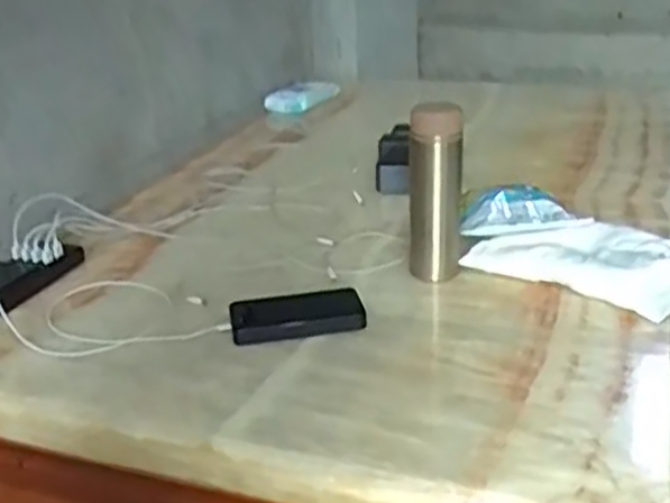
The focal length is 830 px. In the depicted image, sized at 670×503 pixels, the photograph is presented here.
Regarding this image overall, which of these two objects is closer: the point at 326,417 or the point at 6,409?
the point at 326,417

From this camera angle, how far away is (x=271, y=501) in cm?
79.1

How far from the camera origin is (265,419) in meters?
0.823

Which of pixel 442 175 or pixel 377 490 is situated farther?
pixel 442 175

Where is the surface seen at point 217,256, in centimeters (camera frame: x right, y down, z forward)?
(-17.4, 0.7, 122.2)

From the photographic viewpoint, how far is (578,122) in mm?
1854

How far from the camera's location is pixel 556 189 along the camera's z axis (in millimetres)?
1474

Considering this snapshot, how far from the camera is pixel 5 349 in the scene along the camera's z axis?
103.7 centimetres

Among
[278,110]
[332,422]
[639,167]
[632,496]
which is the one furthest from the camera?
[278,110]

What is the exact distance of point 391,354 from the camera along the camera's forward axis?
37.25 inches

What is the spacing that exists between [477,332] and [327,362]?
194 millimetres

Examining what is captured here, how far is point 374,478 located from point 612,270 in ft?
1.530

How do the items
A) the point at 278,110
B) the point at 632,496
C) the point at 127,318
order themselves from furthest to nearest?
the point at 278,110 > the point at 127,318 > the point at 632,496

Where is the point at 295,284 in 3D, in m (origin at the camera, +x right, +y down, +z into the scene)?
(-0.054, 0.045, 1.133)

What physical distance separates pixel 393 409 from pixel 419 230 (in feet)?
1.002

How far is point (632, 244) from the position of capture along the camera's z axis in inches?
43.92

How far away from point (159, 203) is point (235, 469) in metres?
0.810

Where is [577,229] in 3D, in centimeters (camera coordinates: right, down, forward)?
(34.1, -3.1, 116.6)

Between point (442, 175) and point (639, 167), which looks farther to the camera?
point (639, 167)

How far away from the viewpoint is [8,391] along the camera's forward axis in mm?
913

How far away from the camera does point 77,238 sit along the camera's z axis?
4.277 feet

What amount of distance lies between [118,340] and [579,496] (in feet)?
1.911

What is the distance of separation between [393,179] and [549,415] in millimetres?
730
